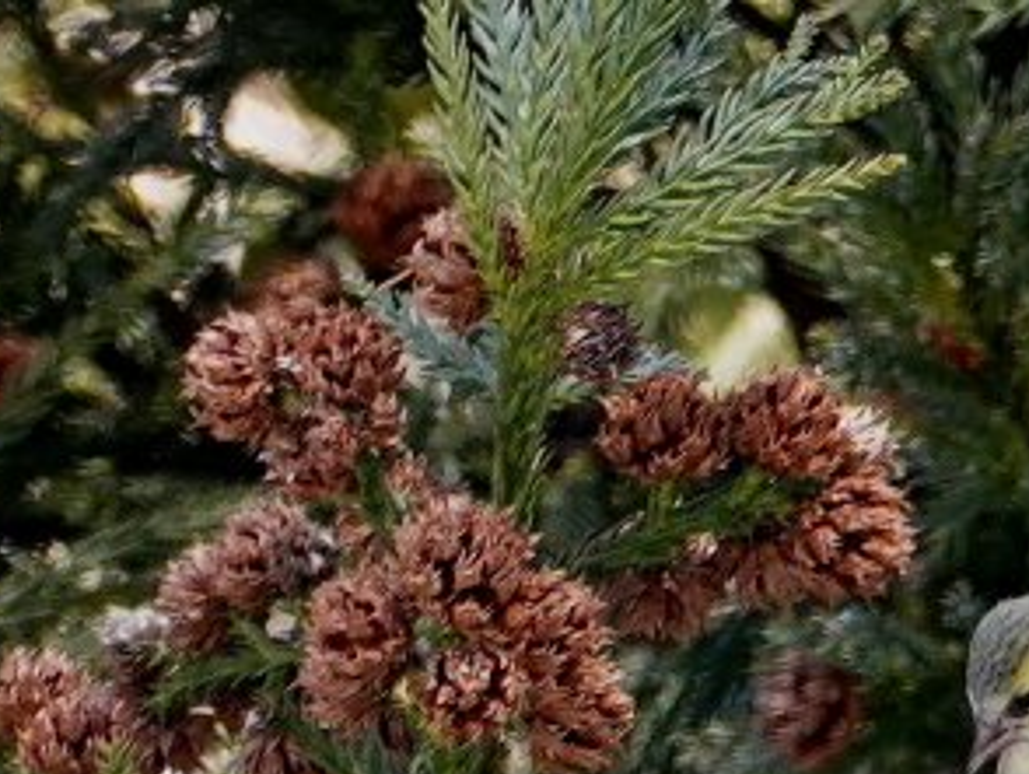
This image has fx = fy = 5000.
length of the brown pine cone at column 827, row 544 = 3.0 centimeters.
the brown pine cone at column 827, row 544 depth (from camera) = 76.0 centimeters.
